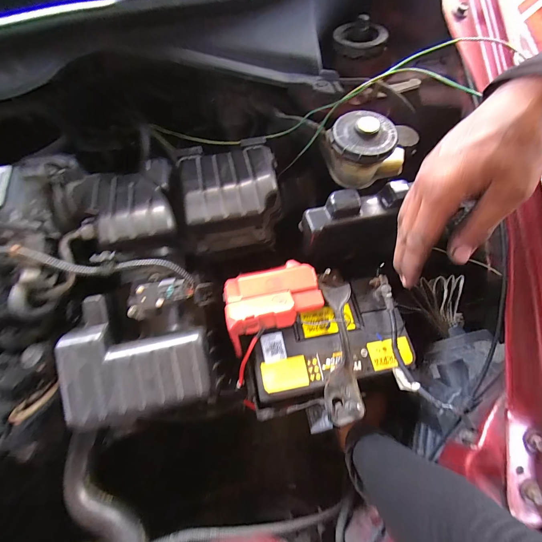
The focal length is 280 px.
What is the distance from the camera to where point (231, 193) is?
33.1 centimetres

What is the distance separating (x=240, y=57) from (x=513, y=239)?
379 millimetres

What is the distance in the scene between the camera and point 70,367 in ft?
0.970

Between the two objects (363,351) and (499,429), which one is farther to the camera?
(363,351)

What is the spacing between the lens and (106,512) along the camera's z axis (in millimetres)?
347

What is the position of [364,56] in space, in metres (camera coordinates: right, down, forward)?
(0.130, -0.300, 0.398)

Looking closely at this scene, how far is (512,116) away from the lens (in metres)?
0.198

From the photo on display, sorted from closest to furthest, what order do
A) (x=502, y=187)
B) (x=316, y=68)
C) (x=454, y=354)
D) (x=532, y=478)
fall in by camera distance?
1. (x=502, y=187)
2. (x=532, y=478)
3. (x=454, y=354)
4. (x=316, y=68)

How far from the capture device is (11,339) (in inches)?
14.23

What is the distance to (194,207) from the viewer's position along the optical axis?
1.042 ft

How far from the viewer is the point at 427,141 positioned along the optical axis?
1.390 feet

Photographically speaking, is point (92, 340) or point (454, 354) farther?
point (454, 354)

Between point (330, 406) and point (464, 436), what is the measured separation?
0.127 meters

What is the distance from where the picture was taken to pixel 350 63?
0.403 meters

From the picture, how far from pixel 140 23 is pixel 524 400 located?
0.558 m

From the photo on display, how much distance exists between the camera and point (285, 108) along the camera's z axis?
43.3cm

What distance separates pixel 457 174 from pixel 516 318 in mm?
175

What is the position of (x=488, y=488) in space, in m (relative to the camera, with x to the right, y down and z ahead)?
(0.191, 0.192, 0.251)

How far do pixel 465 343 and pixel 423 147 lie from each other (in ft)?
0.940

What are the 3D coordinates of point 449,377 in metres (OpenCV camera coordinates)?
(0.207, 0.124, 0.331)

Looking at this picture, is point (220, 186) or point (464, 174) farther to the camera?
point (220, 186)

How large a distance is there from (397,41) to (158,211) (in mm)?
487

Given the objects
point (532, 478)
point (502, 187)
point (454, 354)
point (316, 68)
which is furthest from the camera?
point (316, 68)
